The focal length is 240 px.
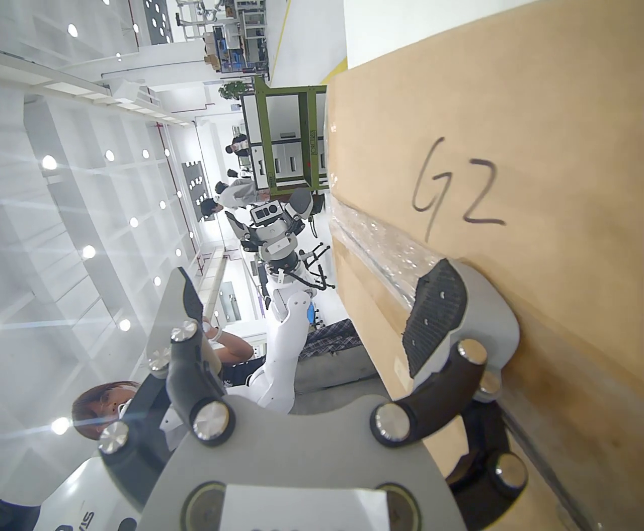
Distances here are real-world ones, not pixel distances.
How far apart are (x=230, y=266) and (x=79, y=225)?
120.55 inches

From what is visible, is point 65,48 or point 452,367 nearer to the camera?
point 452,367

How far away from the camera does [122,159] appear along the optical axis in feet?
16.826

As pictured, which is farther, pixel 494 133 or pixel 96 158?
pixel 96 158

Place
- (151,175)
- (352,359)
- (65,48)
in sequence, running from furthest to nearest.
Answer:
(151,175), (65,48), (352,359)

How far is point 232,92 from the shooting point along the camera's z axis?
5.304m

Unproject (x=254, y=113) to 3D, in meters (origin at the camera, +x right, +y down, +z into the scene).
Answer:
(-0.405, -0.986, 1.645)

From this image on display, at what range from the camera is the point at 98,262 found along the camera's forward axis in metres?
4.366

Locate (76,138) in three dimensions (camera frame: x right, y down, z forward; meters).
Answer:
(-4.349, -2.184, 4.159)

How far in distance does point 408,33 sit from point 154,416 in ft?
1.498

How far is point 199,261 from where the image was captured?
6.672 metres

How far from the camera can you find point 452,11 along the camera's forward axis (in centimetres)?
22.9

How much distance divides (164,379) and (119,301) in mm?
5874

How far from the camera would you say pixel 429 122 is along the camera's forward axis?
90mm

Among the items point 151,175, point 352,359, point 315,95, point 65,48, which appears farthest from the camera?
point 151,175

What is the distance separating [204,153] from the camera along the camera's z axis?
6.105 meters

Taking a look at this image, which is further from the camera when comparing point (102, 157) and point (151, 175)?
point (151, 175)

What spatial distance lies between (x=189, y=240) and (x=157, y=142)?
2701 millimetres

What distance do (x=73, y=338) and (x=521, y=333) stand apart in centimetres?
554.3

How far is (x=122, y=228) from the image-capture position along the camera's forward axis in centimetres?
486.0

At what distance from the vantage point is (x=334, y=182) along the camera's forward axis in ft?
0.728

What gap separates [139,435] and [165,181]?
301.74 inches

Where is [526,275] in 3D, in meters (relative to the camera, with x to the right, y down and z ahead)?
(0.062, 0.006, 0.066)
